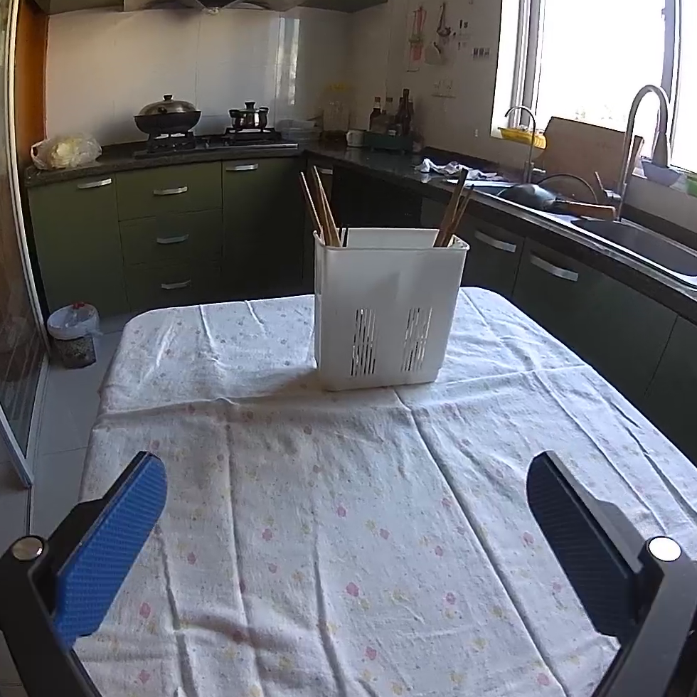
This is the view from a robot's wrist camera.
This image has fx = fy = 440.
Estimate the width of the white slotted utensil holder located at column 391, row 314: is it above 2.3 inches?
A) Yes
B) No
A) Yes
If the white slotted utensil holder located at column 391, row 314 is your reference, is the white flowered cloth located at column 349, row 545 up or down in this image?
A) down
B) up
A) down
